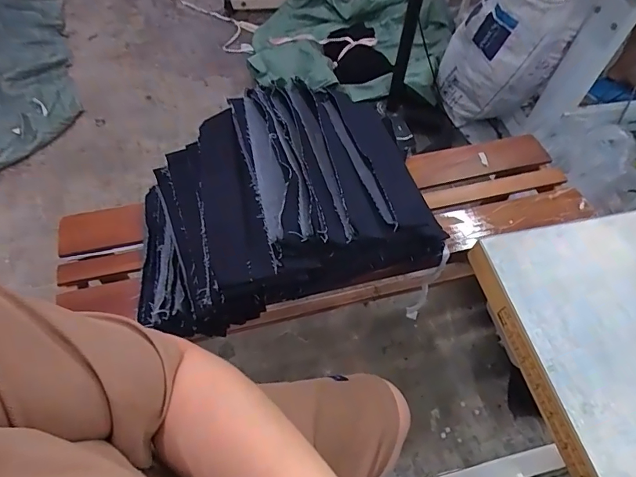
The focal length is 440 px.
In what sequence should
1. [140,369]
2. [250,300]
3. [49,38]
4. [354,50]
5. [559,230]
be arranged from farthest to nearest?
[49,38] > [354,50] > [250,300] > [559,230] > [140,369]

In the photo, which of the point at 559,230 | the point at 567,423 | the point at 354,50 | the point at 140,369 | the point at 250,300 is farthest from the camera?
the point at 354,50

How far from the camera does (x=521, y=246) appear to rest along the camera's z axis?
45.3cm

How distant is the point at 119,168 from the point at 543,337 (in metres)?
1.453

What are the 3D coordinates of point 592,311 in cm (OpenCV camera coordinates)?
(26.6, 7.1, 42.1)

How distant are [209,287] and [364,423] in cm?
27.9

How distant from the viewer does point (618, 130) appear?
1.143 meters

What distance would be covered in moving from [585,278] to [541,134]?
1018mm

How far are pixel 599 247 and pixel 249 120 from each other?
0.524 metres

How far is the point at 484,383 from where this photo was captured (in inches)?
43.54

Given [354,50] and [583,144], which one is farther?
[354,50]

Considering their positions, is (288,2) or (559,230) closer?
(559,230)

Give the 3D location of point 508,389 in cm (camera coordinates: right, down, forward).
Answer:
(47.7, 38.0, 109.4)

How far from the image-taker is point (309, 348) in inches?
44.83

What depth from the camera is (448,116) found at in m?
1.561

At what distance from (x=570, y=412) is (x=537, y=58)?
1192 mm

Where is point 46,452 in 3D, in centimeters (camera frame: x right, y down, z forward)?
(-12.6, 9.9, 20.2)

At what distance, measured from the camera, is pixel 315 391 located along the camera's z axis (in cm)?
57.4

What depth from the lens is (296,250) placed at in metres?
0.582

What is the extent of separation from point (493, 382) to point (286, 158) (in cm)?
83.8

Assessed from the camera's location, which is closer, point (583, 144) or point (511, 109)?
point (583, 144)

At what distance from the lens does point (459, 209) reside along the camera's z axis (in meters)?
0.840

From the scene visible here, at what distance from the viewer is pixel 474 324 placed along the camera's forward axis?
1.192m
